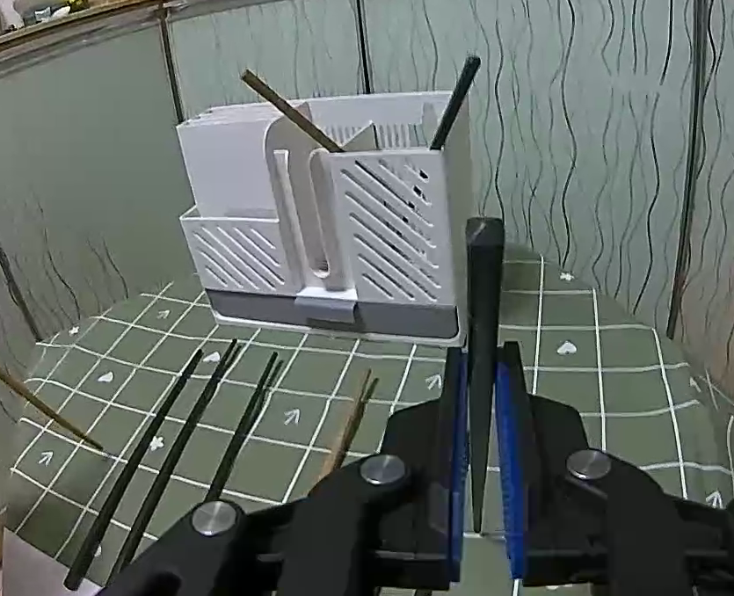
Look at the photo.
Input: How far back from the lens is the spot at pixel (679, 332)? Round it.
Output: About 66cm.
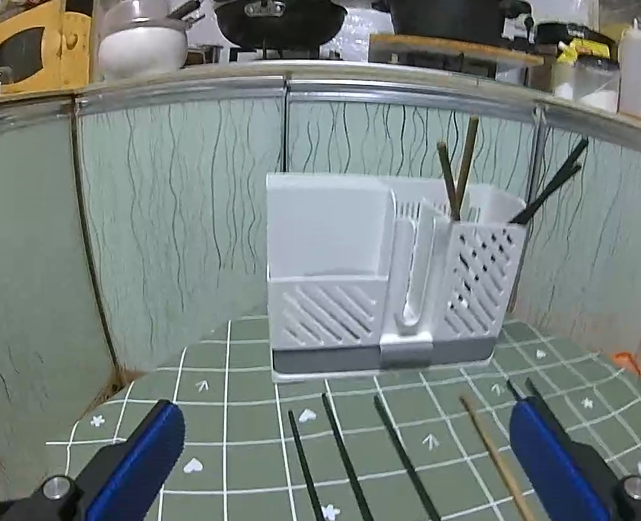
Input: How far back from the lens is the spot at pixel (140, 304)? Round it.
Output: About 82cm.
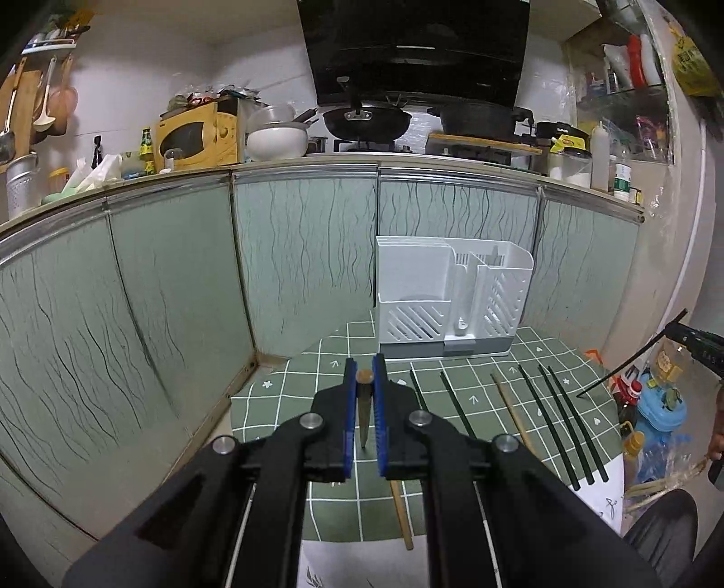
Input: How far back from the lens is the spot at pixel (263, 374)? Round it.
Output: About 100cm.
